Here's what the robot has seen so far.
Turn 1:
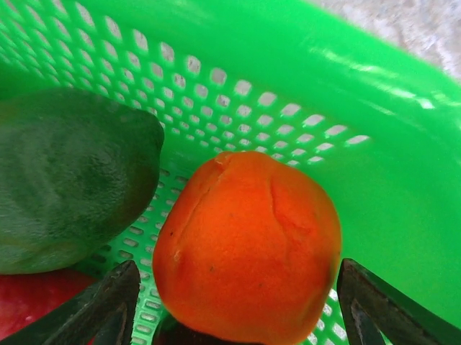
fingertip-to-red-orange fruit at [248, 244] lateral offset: 0.3cm right
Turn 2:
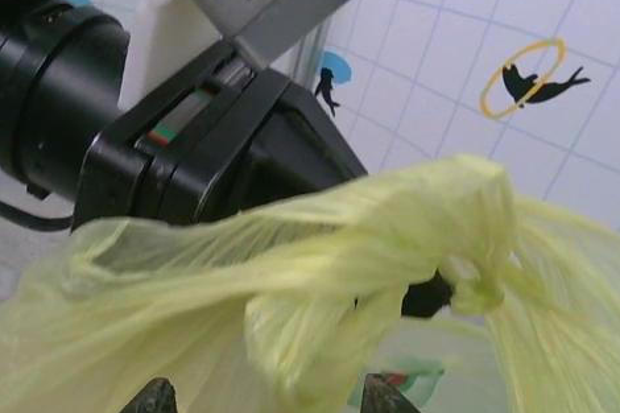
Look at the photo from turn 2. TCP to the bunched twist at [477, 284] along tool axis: 5.3cm
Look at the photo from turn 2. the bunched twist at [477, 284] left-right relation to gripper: right
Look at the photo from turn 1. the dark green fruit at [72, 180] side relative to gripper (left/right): left
